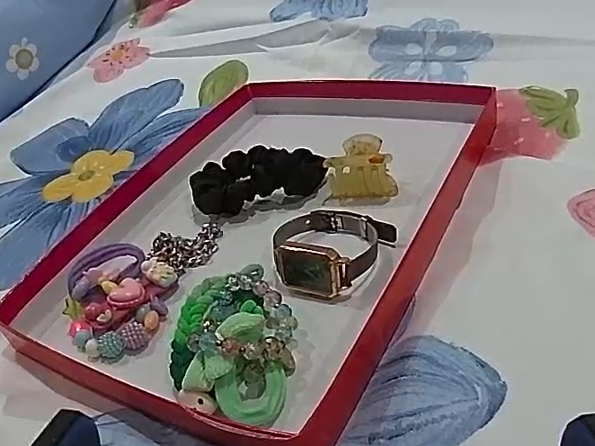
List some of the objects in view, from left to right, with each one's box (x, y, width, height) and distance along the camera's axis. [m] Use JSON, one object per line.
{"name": "colorful beaded hair tie", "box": [64, 245, 115, 117], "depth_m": 0.271}
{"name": "silver chain bracelet", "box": [149, 221, 74, 55], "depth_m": 0.316}
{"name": "colorful beaded hair tie", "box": [170, 264, 127, 163], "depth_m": 0.217}
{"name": "green hair tie", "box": [170, 276, 56, 113], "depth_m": 0.260}
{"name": "black scrunchie", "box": [190, 146, 136, 71], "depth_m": 0.333}
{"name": "green hair tie", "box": [214, 363, 73, 64], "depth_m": 0.210}
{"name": "wristwatch", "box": [273, 210, 124, 90], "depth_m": 0.261}

